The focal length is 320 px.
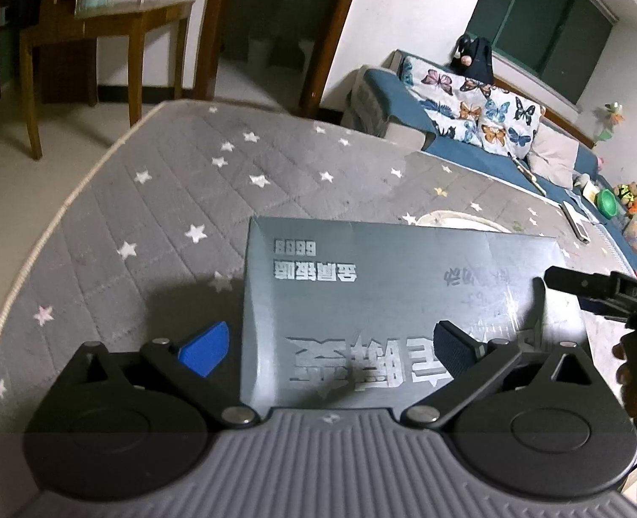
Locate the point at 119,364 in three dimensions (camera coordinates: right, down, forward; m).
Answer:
(-0.061, 0.033, 0.079)

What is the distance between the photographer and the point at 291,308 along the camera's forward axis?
181 millimetres

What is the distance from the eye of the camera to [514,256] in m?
0.216

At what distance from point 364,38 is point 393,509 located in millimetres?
2145

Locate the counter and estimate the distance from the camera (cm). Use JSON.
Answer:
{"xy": [154, 202], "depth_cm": 33.6}

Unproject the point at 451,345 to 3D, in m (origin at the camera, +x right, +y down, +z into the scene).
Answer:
(0.054, 0.036, 0.117)

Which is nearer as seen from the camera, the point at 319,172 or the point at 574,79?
the point at 319,172

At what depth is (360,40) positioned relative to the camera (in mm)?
1635

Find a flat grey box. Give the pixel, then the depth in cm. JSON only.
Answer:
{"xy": [392, 303], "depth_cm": 18.9}

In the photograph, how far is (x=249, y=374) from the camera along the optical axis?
157mm

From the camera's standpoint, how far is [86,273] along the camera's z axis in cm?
25.1

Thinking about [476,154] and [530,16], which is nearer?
[476,154]

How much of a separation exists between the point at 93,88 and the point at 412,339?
8.398ft

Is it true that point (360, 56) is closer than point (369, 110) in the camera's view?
No

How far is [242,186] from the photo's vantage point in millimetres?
391

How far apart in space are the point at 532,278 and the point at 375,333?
0.141 meters

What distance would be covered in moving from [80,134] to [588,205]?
3821mm

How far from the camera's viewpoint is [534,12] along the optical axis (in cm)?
180.6

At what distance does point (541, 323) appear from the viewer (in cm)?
19.0
